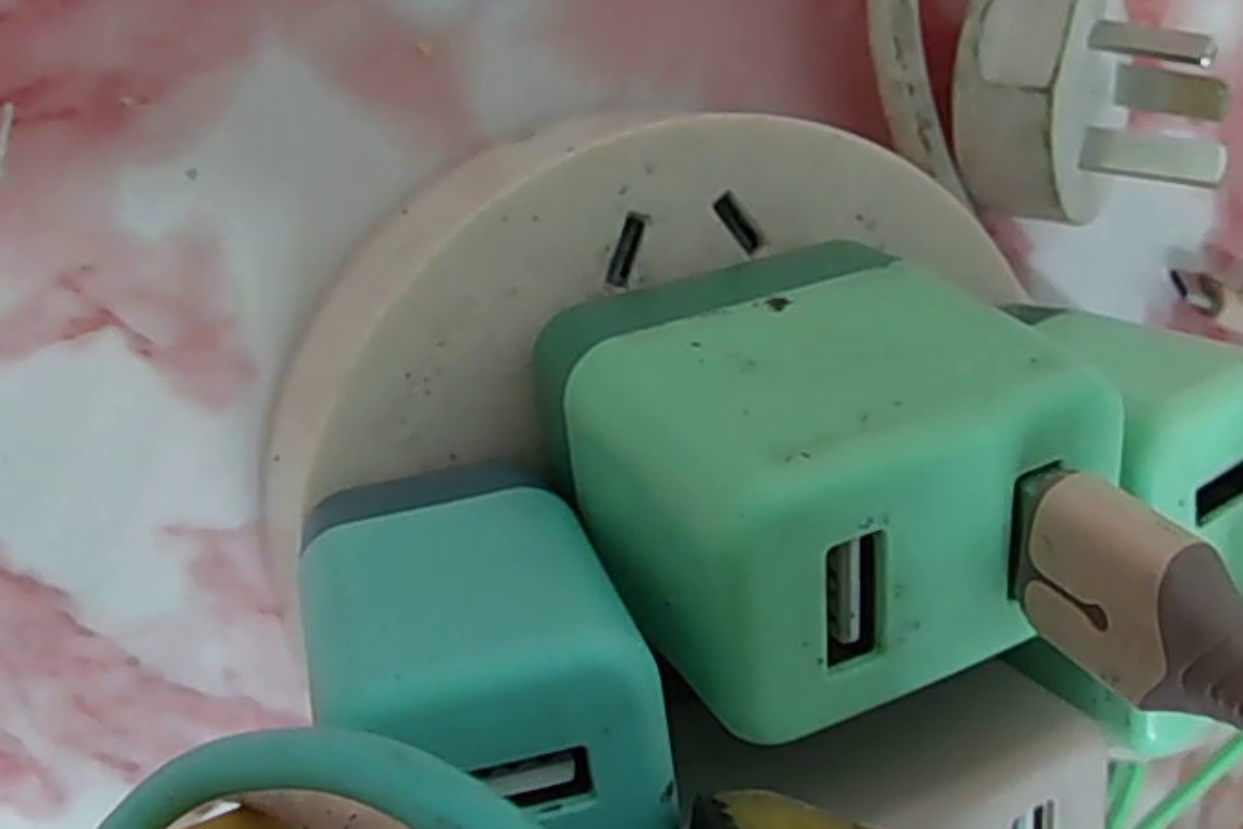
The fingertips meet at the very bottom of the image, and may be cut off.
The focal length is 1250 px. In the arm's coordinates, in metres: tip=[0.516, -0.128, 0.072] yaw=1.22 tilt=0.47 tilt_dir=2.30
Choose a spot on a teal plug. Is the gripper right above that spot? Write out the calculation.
Teal plug: pixel (453, 610)
Spot straight below the gripper: (323, 556)
Gap right in the image ≈ 0.001 m
Gap up in the image ≈ 0.016 m, after correcting for the viewing angle (in raw pixels, the point is below the landing spot)
Image right, in the arm's axes = (cos(yaw), sin(yaw)) = (cos(1.22), sin(1.22)) = (0.344, 0.939)
Image up, in the arm's axes = (-sin(yaw), cos(yaw)) = (-0.939, 0.344)
Move = gap right · image right + gap up · image up = 0.001 · (0.344, 0.939) + 0.016 · (-0.939, 0.344) = (-0.015, 0.006) m
Goal = tip + move = (0.516, -0.128) + (-0.015, 0.006) = (0.501, -0.122) m
Distance to move = √((-0.015)² + 0.006²) = 0.016 m
Lined up (within 0.02 m)? 0.016 < 0.02, so yes
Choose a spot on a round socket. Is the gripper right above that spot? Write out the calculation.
Round socket: pixel (472, 279)
Spot straight below the gripper: (323, 556)
Gap right in the image ≈ 0.012 m
Gap up in the image ≈ 0.040 m
Image right, in the arm's axes = (cos(yaw), sin(yaw)) = (cos(1.22), sin(1.22)) = (0.344, 0.939)
Image up, in the arm's axes = (-sin(yaw), cos(yaw)) = (-0.939, 0.344)
Move = gap right · image right + gap up · image up = 0.012 · (0.344, 0.939) + 0.040 · (-0.939, 0.344) = (-0.033, 0.025) m
Goal = tip + move = (0.516, -0.128) + (-0.033, 0.025) = (0.483, -0.103) m
Distance to move = √((-0.033)² + 0.025²) = 0.041 m
Lined up (within 0.02 m)? 0.041 ≥ 0.02, so no
